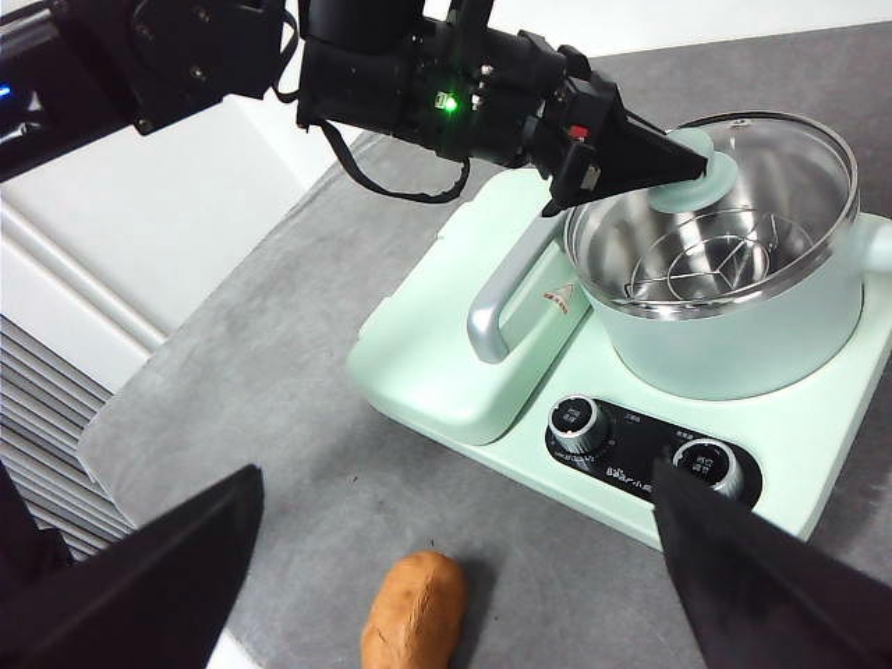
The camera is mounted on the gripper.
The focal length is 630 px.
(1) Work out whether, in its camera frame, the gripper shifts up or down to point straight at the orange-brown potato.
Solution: down
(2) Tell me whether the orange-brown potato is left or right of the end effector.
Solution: left
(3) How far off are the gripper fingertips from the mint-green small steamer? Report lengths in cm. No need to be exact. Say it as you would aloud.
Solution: twenty-five centimetres
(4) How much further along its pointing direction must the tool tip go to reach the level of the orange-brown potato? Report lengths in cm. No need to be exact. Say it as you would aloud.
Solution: twenty centimetres
